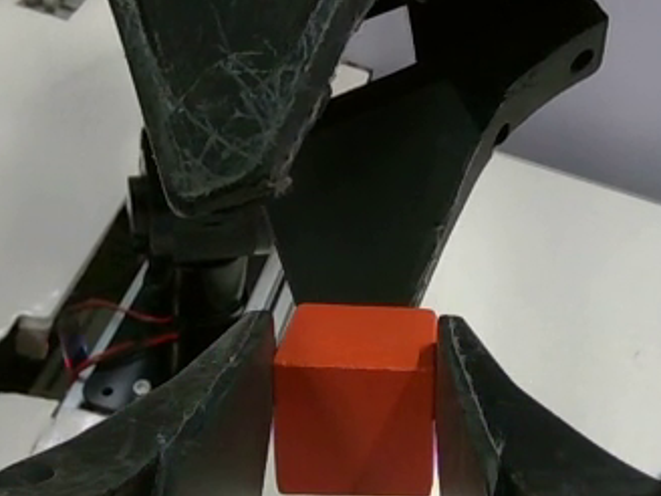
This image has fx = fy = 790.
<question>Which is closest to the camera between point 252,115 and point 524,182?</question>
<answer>point 252,115</answer>
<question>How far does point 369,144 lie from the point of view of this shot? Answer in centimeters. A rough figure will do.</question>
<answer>roughly 19 centimetres</answer>
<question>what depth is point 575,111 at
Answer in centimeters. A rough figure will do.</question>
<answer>roughly 70 centimetres</answer>
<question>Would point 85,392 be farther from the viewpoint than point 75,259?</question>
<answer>no</answer>
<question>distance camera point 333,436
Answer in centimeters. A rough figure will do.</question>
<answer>roughly 15 centimetres</answer>
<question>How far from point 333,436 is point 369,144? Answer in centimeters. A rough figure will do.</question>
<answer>roughly 7 centimetres</answer>
